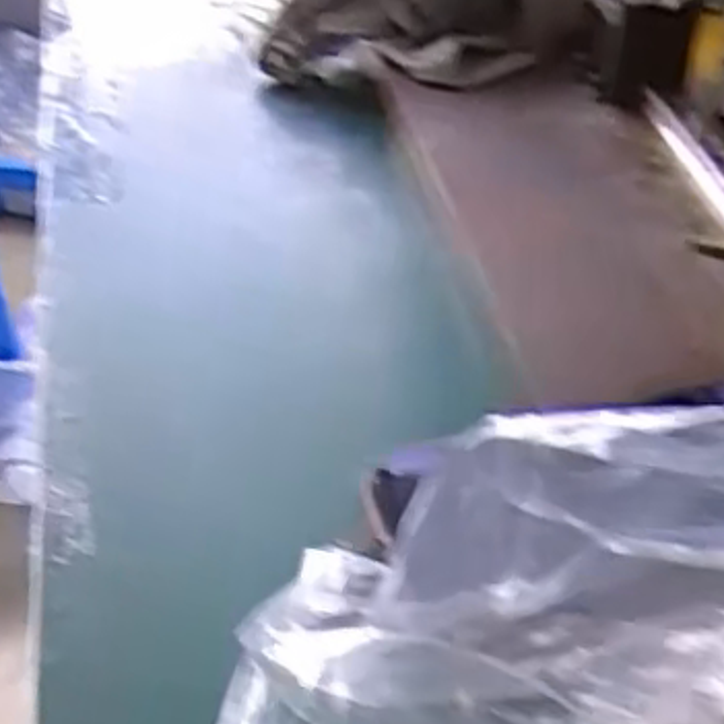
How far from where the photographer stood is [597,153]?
0.605m

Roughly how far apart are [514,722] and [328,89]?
47.1 centimetres

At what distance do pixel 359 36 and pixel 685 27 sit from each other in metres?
0.190

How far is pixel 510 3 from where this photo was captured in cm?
72.2

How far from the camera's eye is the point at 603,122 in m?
0.620

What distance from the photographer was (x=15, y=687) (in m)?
1.352

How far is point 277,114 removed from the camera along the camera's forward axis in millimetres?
708

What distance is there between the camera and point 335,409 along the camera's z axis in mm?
574

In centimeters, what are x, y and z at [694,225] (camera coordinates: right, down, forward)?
(14.4, -5.7, 52.9)

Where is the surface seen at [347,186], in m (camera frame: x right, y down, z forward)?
(-0.009, -0.089, 0.625)

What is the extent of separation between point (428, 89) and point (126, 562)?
1.041 ft

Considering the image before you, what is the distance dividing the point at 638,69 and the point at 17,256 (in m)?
1.506

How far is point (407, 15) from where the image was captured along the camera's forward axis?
2.295 ft

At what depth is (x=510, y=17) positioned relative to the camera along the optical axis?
0.725 meters

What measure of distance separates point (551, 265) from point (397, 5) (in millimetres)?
231

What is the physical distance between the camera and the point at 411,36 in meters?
0.691

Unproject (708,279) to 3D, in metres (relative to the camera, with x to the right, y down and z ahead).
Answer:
(0.145, -0.032, 0.505)
